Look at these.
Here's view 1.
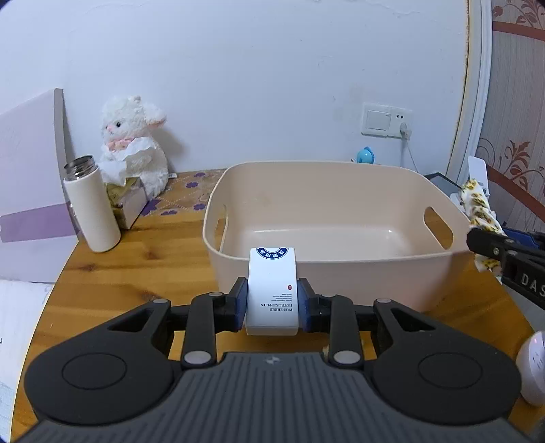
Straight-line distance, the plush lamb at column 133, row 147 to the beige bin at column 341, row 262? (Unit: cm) 45.0 centimeters
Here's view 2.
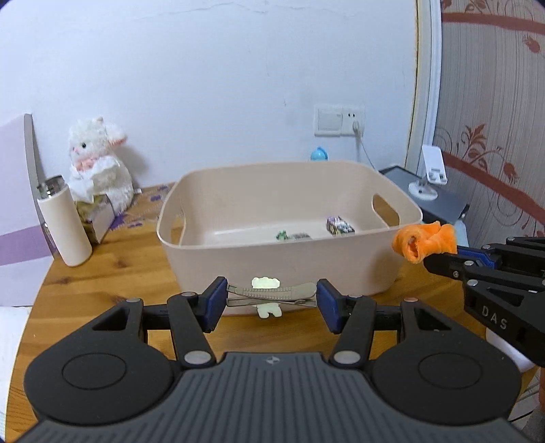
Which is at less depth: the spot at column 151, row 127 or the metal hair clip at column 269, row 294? The metal hair clip at column 269, row 294
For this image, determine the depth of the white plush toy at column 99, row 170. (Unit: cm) 43.2 centimeters
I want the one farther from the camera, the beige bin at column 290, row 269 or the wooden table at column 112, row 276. The wooden table
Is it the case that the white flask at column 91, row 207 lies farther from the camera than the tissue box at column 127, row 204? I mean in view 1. No
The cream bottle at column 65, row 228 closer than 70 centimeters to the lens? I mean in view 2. Yes
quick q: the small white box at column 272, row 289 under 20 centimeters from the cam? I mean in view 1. Yes
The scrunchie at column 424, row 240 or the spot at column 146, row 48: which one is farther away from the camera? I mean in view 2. The spot at column 146, row 48
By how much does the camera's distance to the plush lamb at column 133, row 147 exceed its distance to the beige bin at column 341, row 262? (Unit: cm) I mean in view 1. 24.2 centimeters
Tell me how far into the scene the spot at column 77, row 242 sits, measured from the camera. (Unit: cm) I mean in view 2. 34.5 centimeters
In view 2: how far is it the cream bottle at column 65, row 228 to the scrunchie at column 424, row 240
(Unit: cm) 48.4 centimeters
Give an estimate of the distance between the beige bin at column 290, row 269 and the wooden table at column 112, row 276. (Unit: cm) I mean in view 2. 29.2 centimeters
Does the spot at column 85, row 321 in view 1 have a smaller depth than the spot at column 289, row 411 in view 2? No
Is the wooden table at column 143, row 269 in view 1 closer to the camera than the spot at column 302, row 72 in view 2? Yes
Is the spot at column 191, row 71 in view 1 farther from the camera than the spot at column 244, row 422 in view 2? Yes
